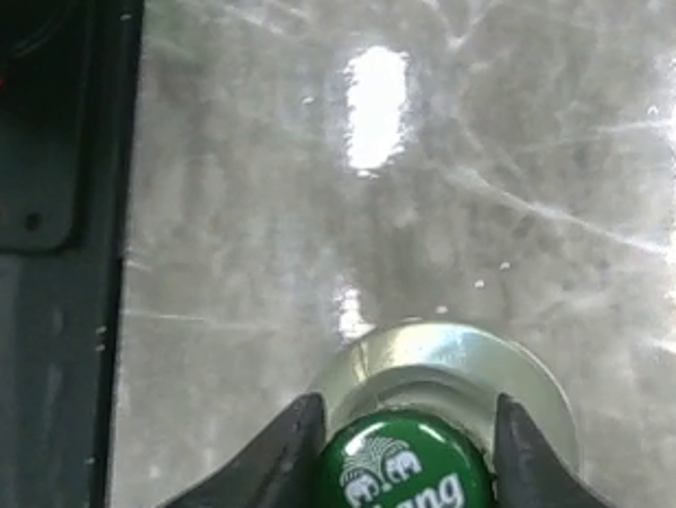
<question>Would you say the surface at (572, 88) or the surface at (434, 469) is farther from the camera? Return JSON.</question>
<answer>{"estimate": "surface at (572, 88)"}</answer>
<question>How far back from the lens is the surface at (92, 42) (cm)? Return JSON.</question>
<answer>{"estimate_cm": 33.3}</answer>
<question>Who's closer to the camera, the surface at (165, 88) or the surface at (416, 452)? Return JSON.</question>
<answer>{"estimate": "surface at (416, 452)"}</answer>
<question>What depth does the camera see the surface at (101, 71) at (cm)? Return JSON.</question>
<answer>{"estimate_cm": 33.5}</answer>
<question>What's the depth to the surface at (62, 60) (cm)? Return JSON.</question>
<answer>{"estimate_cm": 33.3}</answer>
